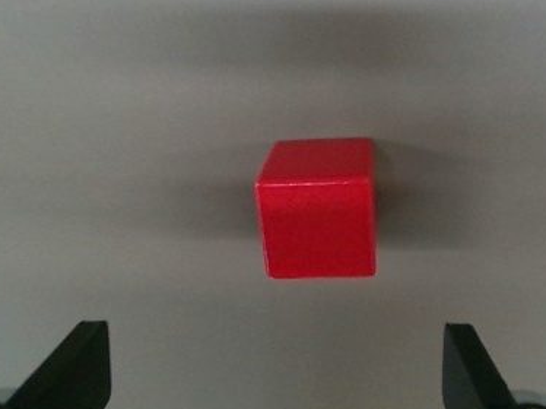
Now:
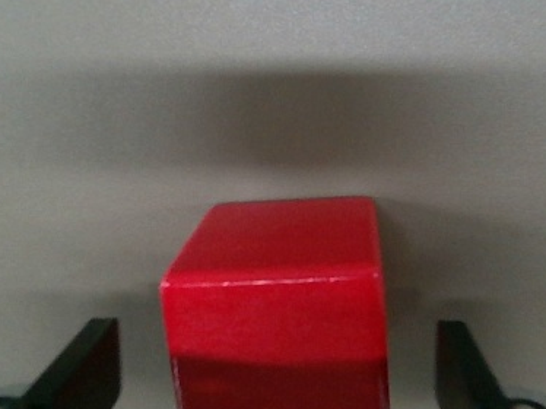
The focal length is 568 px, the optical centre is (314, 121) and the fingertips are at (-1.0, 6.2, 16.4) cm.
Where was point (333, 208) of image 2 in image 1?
[347, 145]
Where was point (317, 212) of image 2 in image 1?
[338, 147]
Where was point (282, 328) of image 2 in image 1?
[319, 208]
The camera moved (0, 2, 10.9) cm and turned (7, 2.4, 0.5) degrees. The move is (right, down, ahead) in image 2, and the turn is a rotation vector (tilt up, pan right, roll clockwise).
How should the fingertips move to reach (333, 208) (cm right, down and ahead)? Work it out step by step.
Match in image 1: (347, 145)
Lens distortion: small
Without the rotation = (347, 145) rotated by (-7, -2.4, -0.5) degrees = (324, 215)
Disparity in x = 324 − 333 = -9 px, too small to triangulate
Depth ≈ 15.8 cm
Right of the camera = (x − centre x) × depth / focal length = (333 − 314) × 15.8 / 568 = 0.5 cm
Down from the camera = (y − centre y) × depth / focal length = (208 − 121) × 15.8 / 568 = 2.4 cm
From the fingertips = (right, down, depth) − fingertips = (0.5, 2.4, 15.8) − (-1.0, 6.2, 16.4) = (1.5, -3.8, -0.6) cm
Would the fingertips close on that exact spot? no
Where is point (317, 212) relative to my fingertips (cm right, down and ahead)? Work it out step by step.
Match in image 1: (338, 147)
Lens distortion: small
Without the rotation = (338, 147) rotated by (-7, -2.4, -0.5) degrees = (315, 217)
Disparity in y = 217 − 212 = 5 px, too small to triangulate
Depth ≈ 15.6 cm
Right of the camera = (x − centre x) × depth / focal length = (317 − 314) × 15.6 / 568 = 0.1 cm
Down from the camera = (y − centre y) × depth / focal length = (212 − 121) × 15.6 / 568 = 2.5 cm
From the fingertips = (right, down, depth) − fingertips = (0.1, 2.5, 15.6) − (-1.0, 6.2, 16.4) = (1.1, -3.7, -0.8) cm
Would the fingertips close on that exact spot? no
